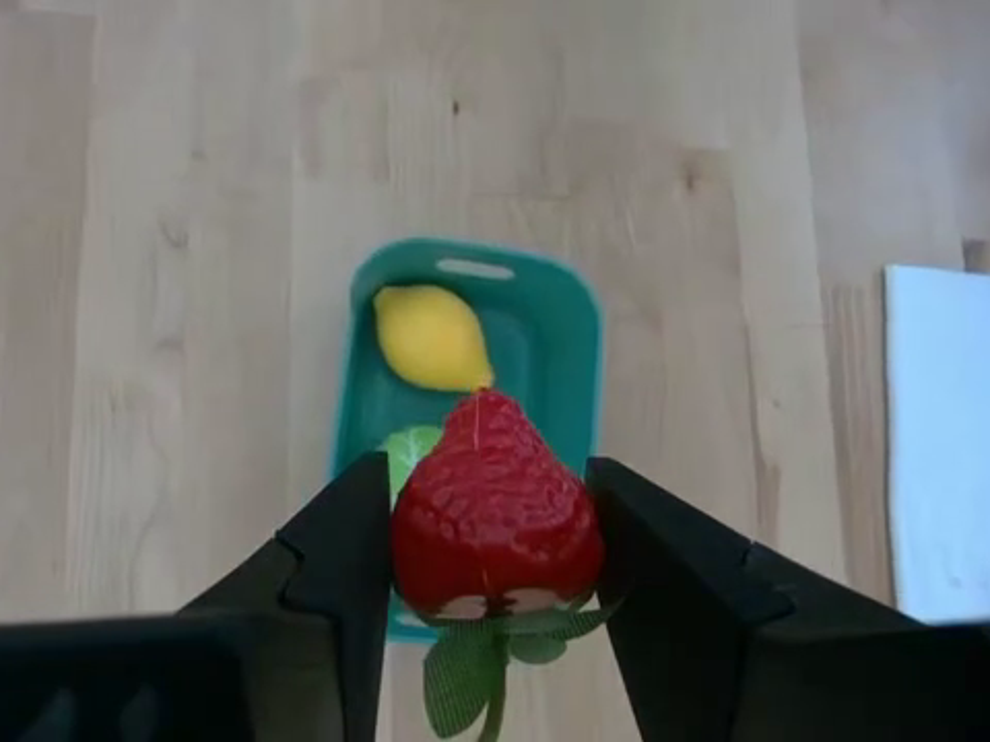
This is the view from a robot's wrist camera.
Operator: In this image, is the yellow lemon narrower than 90 mm?
Robot: Yes.
Operator: Which is closer to the camera if you compare the red strawberry and the yellow lemon? Tell me briefly.
Robot: The red strawberry is closer.
Operator: Compute the norm of the vector from the yellow lemon at (x=430, y=332) to the red strawberry at (x=493, y=518). Give it in mm. Tell me briefly.
Robot: Just about 193 mm.
